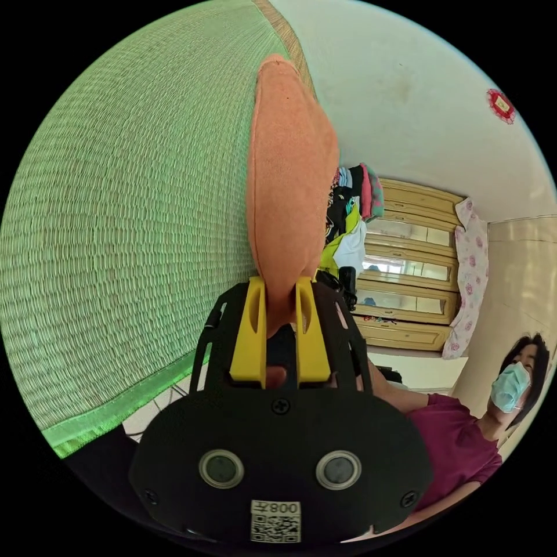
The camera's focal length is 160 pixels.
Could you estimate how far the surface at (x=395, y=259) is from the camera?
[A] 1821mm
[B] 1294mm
A
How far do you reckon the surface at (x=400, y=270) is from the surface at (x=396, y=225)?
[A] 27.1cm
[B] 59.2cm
B
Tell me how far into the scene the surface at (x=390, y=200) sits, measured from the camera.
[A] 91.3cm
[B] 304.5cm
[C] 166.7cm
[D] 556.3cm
C
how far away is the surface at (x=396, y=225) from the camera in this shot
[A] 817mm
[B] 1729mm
B
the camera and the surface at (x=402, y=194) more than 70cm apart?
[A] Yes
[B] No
A
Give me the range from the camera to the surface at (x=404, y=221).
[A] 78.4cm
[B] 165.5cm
B
